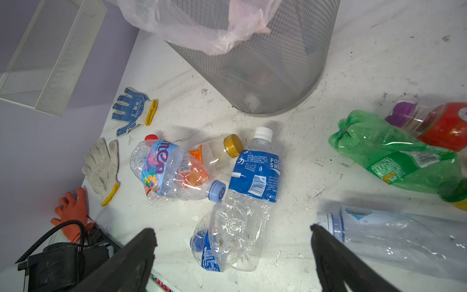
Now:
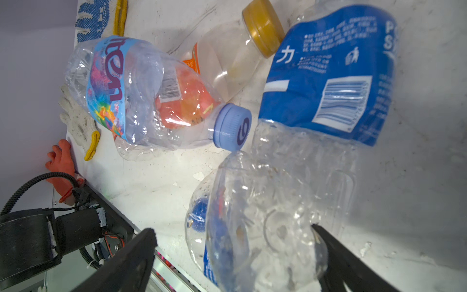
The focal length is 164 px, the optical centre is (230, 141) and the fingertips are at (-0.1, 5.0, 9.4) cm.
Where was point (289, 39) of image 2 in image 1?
[242, 155]
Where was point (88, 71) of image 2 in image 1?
[146, 157]
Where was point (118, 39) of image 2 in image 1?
[164, 143]
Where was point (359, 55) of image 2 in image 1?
[262, 169]
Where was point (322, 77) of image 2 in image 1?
[253, 173]
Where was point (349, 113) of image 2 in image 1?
[260, 189]
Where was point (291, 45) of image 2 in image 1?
[243, 157]
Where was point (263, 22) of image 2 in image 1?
[231, 145]
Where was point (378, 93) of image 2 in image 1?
[268, 182]
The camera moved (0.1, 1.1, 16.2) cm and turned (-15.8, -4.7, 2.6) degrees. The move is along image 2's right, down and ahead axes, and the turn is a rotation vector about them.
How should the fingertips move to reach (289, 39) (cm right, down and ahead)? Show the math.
Same point in image 1: (242, 155)
Lens distortion: small, but non-square pixels can throw off triangulation
Depth by eye: about 11.9 cm
Right of the camera: about 4.2 cm
Down from the camera: about -6.9 cm
Offset = (right, down, depth) - fingertips = (4.2, -6.9, 11.9) - (-0.1, 5.0, 9.4) = (4.3, -11.9, 2.5) cm
Would closing now pinch that exact spot? no
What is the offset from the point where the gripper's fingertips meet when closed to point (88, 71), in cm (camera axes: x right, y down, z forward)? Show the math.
Same point in image 1: (146, 157)
Lens distortion: small
Without the rotation = (146, 157) rotated by (15.8, 4.7, -2.6) degrees = (162, 115)
Parallax in x = 162 - 88 = 74 px
Pixels from centre = 162 - 230 = -68 px
Depth = (focal length * move right - pixels from centre * move ahead) / parallax = (164 * 0.1 - (-68) * 16.2) / 74 = (16.4 - (-1101.6)) / 74 = 1118 / 74 = 15.1 cm
Right of the camera: about -13.1 cm
Down from the camera: about -6.0 cm
Offset = (right, down, depth) - fingertips = (-13.1, -6.0, 15.1) - (-0.1, 5.0, 9.4) = (-13.0, -11.0, 5.7) cm
Would closing now pinch that exact spot? no
